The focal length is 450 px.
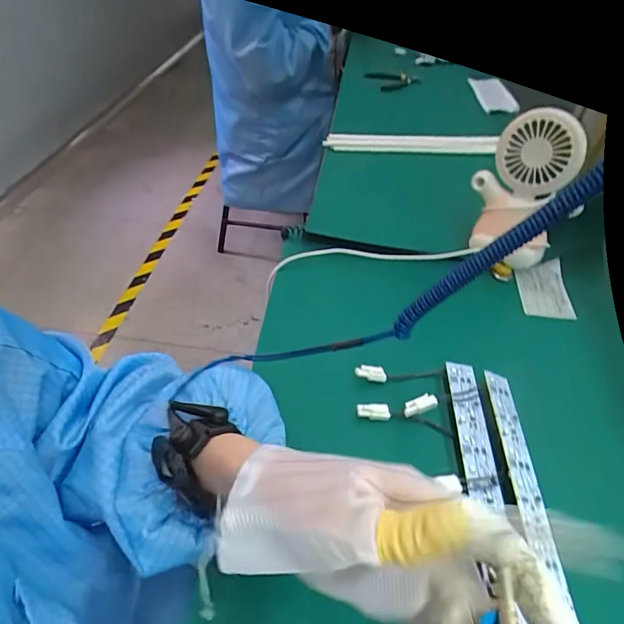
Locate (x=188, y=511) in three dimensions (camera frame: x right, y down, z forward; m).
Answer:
(-0.075, 0.120, 0.269)

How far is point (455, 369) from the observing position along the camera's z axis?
385 millimetres

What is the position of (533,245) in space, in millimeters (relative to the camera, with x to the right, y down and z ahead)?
(243, -73, 490)

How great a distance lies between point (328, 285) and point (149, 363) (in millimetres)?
259

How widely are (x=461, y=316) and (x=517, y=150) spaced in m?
0.187

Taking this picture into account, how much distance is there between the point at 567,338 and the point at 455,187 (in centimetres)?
49.7

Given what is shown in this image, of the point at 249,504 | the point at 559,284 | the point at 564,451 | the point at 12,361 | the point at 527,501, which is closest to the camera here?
the point at 249,504

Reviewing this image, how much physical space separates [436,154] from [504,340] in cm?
45.5

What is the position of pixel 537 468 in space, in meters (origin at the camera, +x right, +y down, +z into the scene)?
(0.236, 0.164, 0.466)

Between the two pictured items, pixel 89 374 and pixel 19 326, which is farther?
pixel 89 374

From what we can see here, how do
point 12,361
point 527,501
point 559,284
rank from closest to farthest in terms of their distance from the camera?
point 12,361, point 527,501, point 559,284

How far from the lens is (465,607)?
0.169m

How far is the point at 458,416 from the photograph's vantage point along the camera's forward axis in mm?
352

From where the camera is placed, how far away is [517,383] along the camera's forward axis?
48.7 centimetres

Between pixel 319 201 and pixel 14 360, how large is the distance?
71.1 centimetres

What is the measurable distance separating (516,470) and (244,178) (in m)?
1.510

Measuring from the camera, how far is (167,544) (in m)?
0.252

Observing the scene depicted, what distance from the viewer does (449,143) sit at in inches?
31.50

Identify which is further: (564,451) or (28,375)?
(564,451)

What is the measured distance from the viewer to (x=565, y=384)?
46.6cm

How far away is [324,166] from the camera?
798mm

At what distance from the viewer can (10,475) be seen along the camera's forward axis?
22.8cm

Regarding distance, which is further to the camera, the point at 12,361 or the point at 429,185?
the point at 429,185
